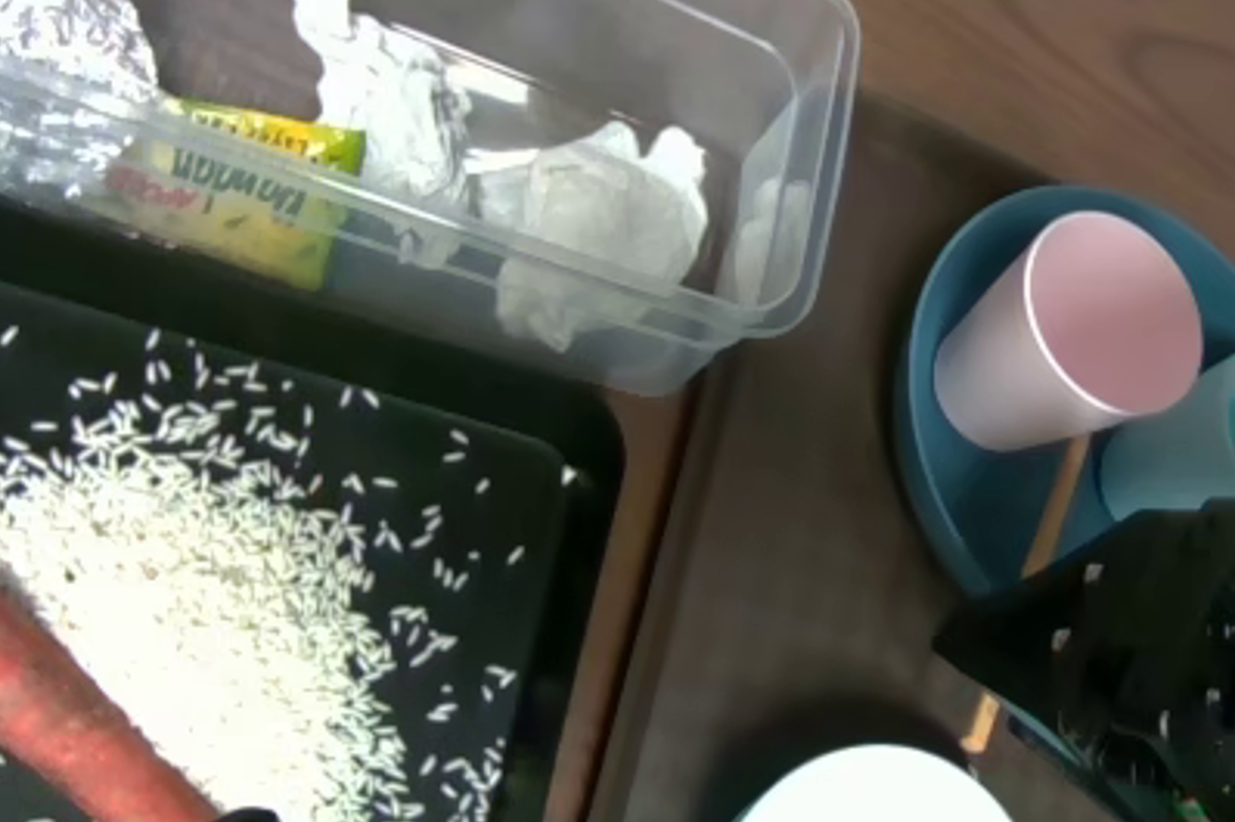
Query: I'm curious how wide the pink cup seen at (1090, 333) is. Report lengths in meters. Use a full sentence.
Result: For the pink cup seen at (1090, 333), the width is 0.068 meters.
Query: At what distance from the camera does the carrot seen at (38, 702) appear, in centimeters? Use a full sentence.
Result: From the lens, the carrot seen at (38, 702) is about 26.6 centimeters away.
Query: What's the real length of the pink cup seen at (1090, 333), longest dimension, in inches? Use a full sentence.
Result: The object referred to as the pink cup seen at (1090, 333) is roughly 3.8 inches long.
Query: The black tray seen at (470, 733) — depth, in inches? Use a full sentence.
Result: In this image, the depth of the black tray seen at (470, 733) is roughly 12.8 inches.
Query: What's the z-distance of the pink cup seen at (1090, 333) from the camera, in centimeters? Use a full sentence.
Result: The z-distance from the camera to the pink cup seen at (1090, 333) is 35.1 centimeters.
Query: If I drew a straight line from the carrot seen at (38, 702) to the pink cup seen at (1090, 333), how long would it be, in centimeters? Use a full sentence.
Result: Measured in 3D, the distance from the carrot seen at (38, 702) to the pink cup seen at (1090, 333) is 33.7 centimeters.
